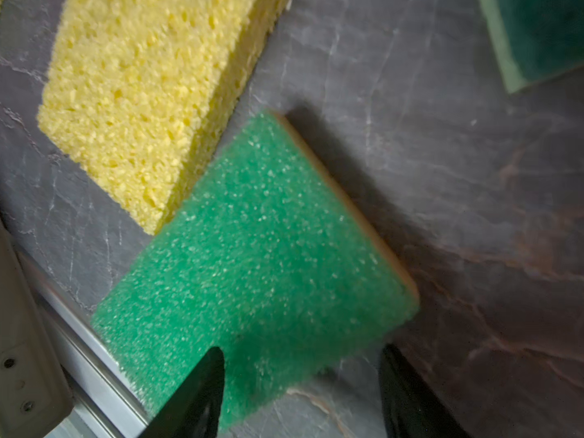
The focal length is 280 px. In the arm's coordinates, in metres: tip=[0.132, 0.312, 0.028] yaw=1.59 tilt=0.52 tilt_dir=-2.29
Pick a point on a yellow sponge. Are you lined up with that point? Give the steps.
Yellow sponge: pixel (162, 33)
Where the gripper would land: (293, 365)
Offset right in the picture ≈ -0.046 m
Offset up in the picture ≈ 0.105 m
Picture right, in the arm's axes = (cos(yaw), sin(yaw)) = (cos(1.59), sin(1.59)) = (-0.019, 1.000)
Picture up, in the arm's axes = (-sin(yaw), cos(yaw)) = (-1.000, -0.019)
Move = offset right × picture right + offset up × picture up = -0.046 × (-0.019, 1.000) + 0.105 × (-1.000, -0.019) = (-0.104, -0.048) m
Goal = tip + move = (0.132, 0.312) + (-0.104, -0.048) = (0.028, 0.264) m
Distance to move = √((-0.104)² + (-0.048)²) = 0.115 m
Lined up (within 0.02 m)? 0.115 ≥ 0.02, so no
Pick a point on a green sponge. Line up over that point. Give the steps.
Green sponge: pixel (268, 274)
Where the gripper would land: (293, 365)
Offset right in the picture ≈ -0.008 m
Offset up in the picture ≈ 0.030 m
Picture right, in the arm's axes = (cos(yaw), sin(yaw)) = (cos(1.59), sin(1.59)) = (-0.019, 1.000)
Picture up, in the arm's axes = (-sin(yaw), cos(yaw)) = (-1.000, -0.019)
Move = offset right × picture right + offset up × picture up = -0.008 × (-0.019, 1.000) + 0.030 × (-1.000, -0.019) = (-0.030, -0.009) m
Goal = tip + move = (0.132, 0.312) + (-0.030, -0.009) = (0.102, 0.303) m
Distance to move = √((-0.030)² + (-0.009)²) = 0.031 m
Lined up already (within 0.02 m)? 0.031 ≥ 0.02, so no
